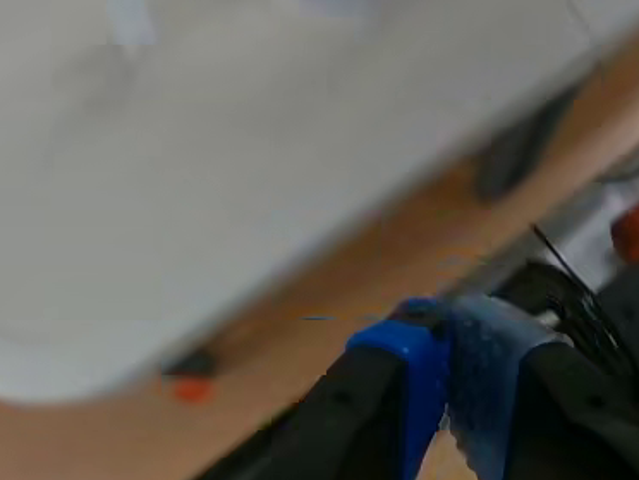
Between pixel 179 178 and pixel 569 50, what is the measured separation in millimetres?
147

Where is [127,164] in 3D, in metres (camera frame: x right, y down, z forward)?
(-0.067, -0.026, 0.251)

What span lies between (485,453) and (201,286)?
14.7 centimetres

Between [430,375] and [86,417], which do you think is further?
[86,417]

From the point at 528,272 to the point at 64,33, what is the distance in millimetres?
309

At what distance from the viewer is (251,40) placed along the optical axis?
25.7 cm

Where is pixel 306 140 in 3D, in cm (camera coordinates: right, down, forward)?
(-0.4, -3.5, 24.7)

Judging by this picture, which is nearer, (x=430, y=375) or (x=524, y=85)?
(x=430, y=375)

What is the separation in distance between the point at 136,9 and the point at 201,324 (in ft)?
0.388

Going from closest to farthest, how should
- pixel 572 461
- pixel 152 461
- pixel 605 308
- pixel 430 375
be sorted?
pixel 572 461 < pixel 430 375 < pixel 605 308 < pixel 152 461

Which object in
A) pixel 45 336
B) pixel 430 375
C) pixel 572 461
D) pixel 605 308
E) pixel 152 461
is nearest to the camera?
pixel 572 461

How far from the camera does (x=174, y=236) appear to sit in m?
0.244

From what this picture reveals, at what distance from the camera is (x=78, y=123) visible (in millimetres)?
256

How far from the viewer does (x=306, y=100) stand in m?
0.250

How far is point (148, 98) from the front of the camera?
0.256 meters

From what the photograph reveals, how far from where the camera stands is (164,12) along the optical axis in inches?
10.31

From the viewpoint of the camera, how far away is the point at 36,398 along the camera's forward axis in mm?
240

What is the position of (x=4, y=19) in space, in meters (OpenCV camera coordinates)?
(-0.114, -0.079, 0.266)

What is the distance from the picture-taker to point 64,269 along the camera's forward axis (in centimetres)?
24.5

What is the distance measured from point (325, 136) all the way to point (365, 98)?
0.065 feet

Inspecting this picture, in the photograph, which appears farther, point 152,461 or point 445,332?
point 152,461

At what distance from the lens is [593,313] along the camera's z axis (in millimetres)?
412

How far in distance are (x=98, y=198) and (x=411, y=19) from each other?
0.129m
